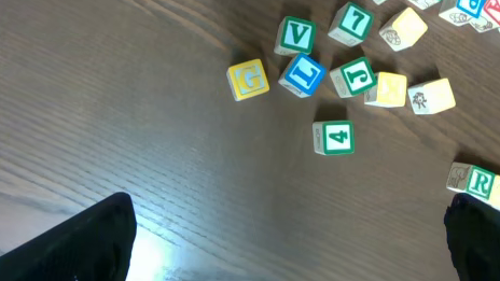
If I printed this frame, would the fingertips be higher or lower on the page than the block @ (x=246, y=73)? The fingertips are lower in the frame.
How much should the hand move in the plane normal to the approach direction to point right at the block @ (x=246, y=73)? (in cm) It's 3.7 cm to the left and 5.1 cm down in the gripper's frame.
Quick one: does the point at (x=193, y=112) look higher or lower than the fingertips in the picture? In the picture, the point at (x=193, y=112) appears higher than the fingertips.
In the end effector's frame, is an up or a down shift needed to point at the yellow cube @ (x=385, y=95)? Shift down.
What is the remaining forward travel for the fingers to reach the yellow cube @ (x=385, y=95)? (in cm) Something like 23.1 cm.
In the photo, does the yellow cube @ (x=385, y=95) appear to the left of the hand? No
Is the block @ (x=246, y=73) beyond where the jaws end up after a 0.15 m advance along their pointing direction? Yes
